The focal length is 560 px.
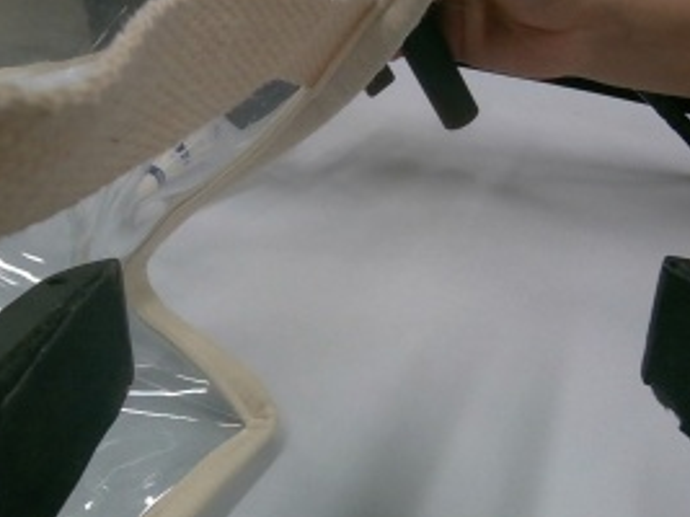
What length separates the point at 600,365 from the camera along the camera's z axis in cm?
22.0

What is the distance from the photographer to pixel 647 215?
0.340m

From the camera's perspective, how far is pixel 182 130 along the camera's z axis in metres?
0.080

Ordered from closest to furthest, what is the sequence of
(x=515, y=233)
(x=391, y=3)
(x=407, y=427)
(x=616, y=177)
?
(x=391, y=3), (x=407, y=427), (x=515, y=233), (x=616, y=177)

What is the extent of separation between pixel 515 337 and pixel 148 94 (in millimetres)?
195

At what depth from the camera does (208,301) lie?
22.3cm

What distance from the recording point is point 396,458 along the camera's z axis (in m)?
0.170

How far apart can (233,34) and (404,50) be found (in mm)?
267

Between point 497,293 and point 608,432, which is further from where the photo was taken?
point 497,293

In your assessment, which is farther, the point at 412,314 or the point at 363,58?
the point at 412,314

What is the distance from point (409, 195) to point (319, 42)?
0.229 meters

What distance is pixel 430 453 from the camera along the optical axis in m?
0.174

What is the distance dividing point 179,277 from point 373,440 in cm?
10.9

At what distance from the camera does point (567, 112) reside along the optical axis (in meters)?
0.509

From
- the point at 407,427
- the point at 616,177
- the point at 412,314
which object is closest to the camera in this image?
the point at 407,427

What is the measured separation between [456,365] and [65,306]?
15.9 cm

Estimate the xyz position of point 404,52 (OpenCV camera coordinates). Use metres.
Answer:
(0.034, -0.120, 0.324)

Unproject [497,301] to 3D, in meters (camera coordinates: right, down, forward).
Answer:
(0.066, 0.019, 0.248)

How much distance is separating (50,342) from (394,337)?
0.161 meters

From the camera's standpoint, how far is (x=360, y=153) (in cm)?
36.8

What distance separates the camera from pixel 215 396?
0.179 meters

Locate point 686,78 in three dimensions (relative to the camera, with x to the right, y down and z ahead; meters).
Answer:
(0.191, -0.101, 0.315)

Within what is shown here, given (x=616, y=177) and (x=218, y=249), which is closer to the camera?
(x=218, y=249)
